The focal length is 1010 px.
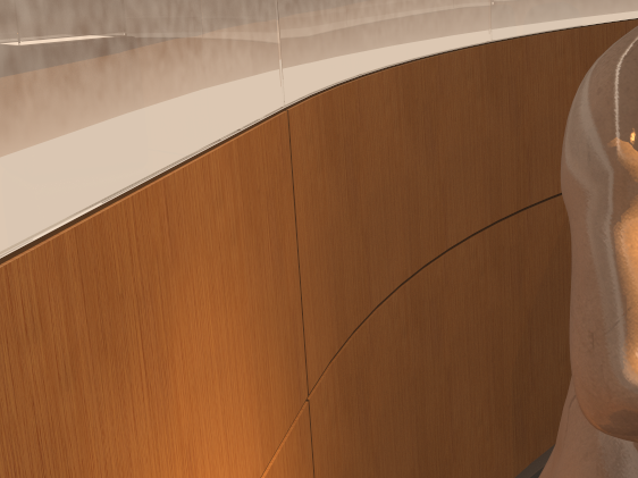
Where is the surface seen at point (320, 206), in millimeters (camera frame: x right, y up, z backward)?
(3, 62, -1876)

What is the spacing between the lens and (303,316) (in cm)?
177

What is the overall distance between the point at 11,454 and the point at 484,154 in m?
2.14

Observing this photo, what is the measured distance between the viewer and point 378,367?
2271mm

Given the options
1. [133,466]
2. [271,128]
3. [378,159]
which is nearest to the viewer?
[133,466]

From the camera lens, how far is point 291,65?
1.70 metres

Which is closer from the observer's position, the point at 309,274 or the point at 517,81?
the point at 309,274

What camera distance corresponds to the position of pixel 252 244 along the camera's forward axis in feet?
4.85

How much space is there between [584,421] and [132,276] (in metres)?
0.48

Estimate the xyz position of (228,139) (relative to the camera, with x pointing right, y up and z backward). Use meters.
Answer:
(-0.13, 0.14, -1.39)

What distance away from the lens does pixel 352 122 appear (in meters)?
2.06

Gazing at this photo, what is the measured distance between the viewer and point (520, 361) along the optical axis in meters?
3.13

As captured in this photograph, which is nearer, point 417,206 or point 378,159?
point 378,159

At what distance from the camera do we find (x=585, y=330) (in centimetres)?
90

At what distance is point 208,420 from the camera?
130 centimetres

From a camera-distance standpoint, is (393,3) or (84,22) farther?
(393,3)

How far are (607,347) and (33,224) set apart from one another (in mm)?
509

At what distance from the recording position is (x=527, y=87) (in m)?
2.98

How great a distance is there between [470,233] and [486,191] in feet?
0.47

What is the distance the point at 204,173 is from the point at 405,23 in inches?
47.3

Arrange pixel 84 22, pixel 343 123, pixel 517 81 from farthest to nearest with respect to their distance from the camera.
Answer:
pixel 517 81
pixel 343 123
pixel 84 22

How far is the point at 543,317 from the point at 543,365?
0.52 feet

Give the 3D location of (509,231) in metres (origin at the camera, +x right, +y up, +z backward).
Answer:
(0.56, 0.02, -2.98)
